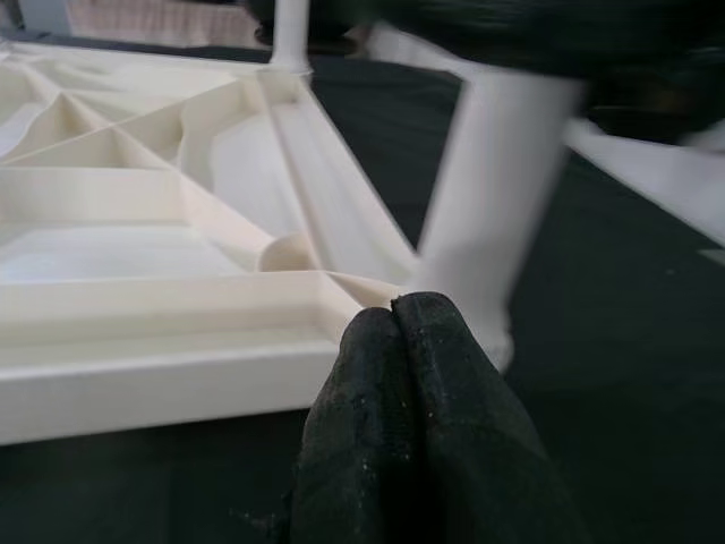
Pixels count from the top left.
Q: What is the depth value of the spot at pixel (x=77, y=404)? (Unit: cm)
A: 15.8
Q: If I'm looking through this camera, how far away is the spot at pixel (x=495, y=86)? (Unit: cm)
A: 13.2
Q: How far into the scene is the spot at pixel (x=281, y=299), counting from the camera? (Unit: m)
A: 0.190
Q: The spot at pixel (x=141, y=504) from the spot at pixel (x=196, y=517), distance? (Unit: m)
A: 0.019
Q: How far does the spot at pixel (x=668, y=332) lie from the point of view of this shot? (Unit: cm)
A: 27.4
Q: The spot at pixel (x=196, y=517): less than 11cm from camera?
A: nope
